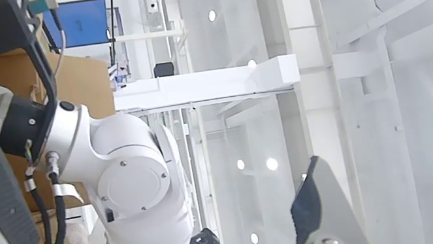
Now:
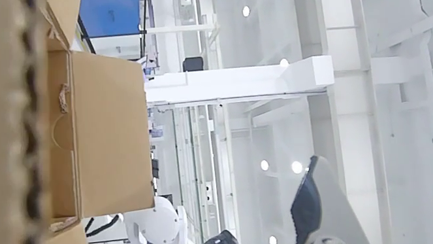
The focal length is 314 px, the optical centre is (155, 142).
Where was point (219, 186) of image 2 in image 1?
[198, 188]
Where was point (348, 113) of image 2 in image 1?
[315, 108]
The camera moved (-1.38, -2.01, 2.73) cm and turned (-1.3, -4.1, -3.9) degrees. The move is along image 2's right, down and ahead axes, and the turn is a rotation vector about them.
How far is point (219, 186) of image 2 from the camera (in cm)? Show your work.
In image 1: (198, 188)
Lens distortion: small
With the camera's turn undone = (198, 188) rotated by (1.3, 4.1, 3.9) degrees = (218, 185)
Disparity in x = 218 - 219 = -1 px, too small to triangulate
Depth by eye ≈ 651.2 cm
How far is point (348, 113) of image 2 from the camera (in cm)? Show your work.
In image 1: (315, 108)
Lens distortion: small
With the camera's turn undone = (315, 108) rotated by (1.3, 4.1, 3.9) degrees = (347, 111)
Disparity in y = 111 - 113 = -2 px, too small to triangulate
Depth by eye ≈ 479.2 cm
